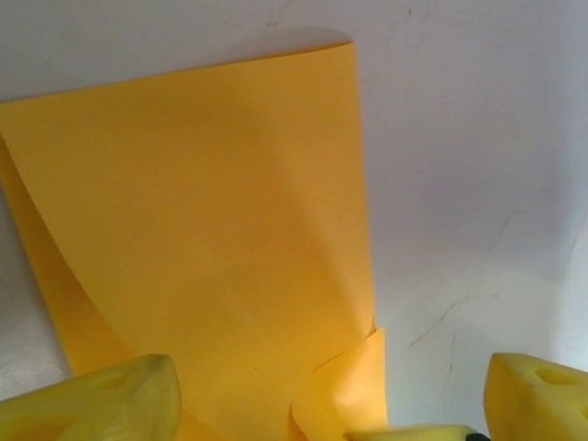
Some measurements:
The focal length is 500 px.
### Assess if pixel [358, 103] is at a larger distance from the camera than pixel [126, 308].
yes

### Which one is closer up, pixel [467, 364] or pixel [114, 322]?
That's pixel [114, 322].

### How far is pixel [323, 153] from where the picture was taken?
14.7 cm or so.

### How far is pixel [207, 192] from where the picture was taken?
Estimated at 12.6 cm.

